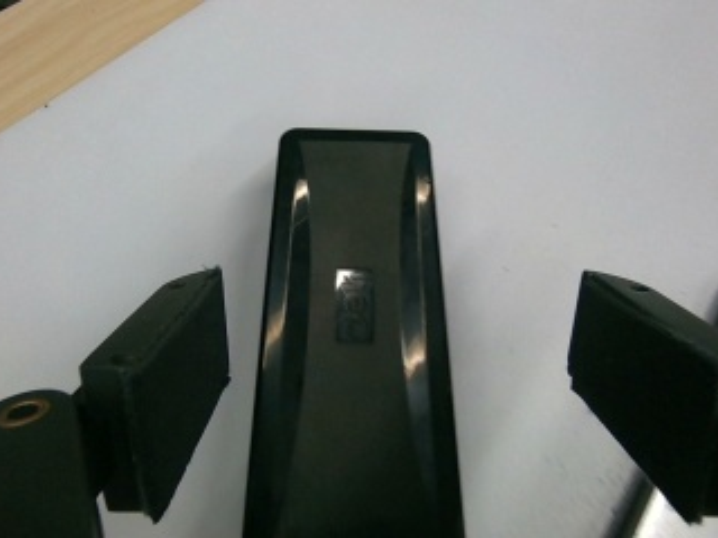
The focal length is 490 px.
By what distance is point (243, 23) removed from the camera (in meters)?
0.224

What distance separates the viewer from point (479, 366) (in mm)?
155

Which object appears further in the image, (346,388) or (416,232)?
(416,232)

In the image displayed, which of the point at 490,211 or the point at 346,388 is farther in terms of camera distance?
the point at 490,211

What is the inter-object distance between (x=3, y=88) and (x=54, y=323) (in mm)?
142

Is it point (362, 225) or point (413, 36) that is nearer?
point (362, 225)

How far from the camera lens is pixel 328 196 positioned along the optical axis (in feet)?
0.481

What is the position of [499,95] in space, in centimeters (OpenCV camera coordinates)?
(6.1, -7.5, 21.1)

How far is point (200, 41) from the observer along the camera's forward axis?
217 mm

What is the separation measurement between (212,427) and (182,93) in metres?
0.138

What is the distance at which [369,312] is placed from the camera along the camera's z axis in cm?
13.0

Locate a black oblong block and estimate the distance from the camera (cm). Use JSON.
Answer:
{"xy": [353, 335], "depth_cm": 12.7}

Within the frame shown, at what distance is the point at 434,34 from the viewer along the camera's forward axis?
22.6 cm

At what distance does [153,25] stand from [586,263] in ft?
0.769

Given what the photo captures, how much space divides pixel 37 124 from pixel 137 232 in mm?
69

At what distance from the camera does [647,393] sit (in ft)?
0.256

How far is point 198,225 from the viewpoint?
17.4cm

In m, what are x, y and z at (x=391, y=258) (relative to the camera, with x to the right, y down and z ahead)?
(0.009, -0.003, 0.138)
